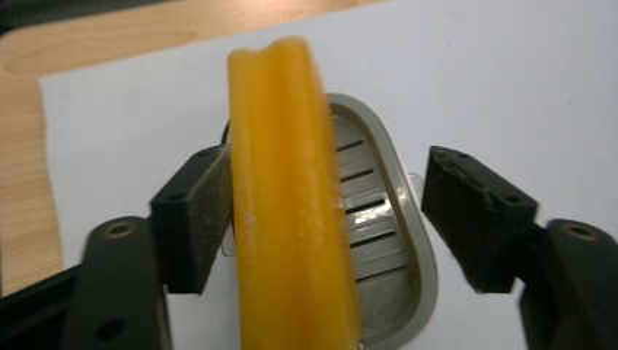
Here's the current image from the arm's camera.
closer one? pixel [456, 165] / pixel [404, 220]
pixel [456, 165]
Depth reading at the grey slotted soap dish seen at [394, 241] (centimetres)? Digits only.
15
How much is the distance from pixel [521, 48] to the grey slotted soap dish seen at [394, 241] (centimetres)? Digits only.
21
is pixel [149, 146] closer than 40 cm to the camera
Write 1 for yes and 0 for no.
1
How far away does pixel [521, 48] sit from the point where this was shot (centimetres)? Digits only.
25
how far is pixel [149, 146] from pixel [404, 220] in real life
Use centimetres. Digits only.
16
How far apart are pixel [400, 269] and pixel [413, 210] in real space, point to point (centimetres)? Digits only.
3
